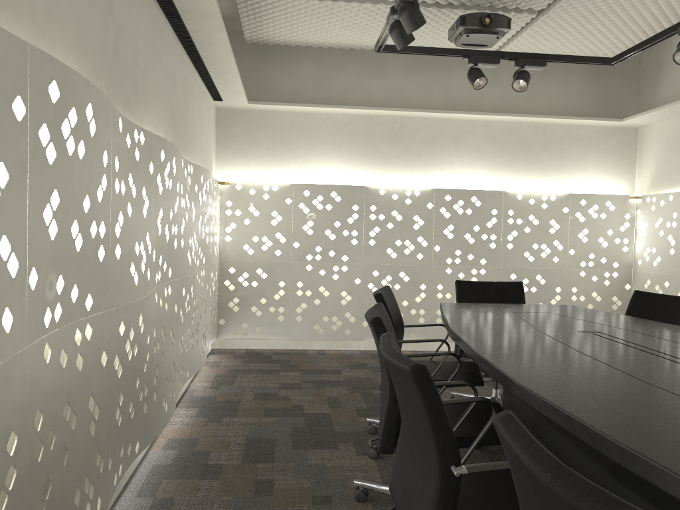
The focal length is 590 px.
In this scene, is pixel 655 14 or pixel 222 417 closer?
pixel 222 417

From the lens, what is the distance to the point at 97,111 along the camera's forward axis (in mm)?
1660

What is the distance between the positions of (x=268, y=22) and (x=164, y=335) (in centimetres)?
241

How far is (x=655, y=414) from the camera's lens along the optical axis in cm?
126

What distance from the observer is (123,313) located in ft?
6.50

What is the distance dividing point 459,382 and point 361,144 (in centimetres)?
347

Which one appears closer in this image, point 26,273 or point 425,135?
point 26,273

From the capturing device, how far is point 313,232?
5.03 metres

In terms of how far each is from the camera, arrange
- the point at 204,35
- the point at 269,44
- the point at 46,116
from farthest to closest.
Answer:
the point at 269,44 → the point at 204,35 → the point at 46,116

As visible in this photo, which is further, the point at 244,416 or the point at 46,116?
the point at 244,416

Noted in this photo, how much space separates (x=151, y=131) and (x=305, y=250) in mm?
2387

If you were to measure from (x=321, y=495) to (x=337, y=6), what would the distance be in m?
2.99

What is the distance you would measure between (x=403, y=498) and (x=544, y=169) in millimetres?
4307

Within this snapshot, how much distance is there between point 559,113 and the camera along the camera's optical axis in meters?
5.18

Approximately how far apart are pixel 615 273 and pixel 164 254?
4168mm

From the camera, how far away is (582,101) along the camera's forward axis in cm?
519

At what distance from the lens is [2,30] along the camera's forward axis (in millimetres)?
1156

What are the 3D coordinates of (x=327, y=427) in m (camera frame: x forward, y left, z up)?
(3.07, 0.06, -0.90)

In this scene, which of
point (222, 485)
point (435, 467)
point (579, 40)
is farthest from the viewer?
point (579, 40)

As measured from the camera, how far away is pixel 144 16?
2458mm

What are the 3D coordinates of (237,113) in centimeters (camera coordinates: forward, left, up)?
(493, 86, 118)

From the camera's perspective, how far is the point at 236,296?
4.85 m

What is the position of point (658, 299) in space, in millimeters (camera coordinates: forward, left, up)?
(3043, -1645, -228)
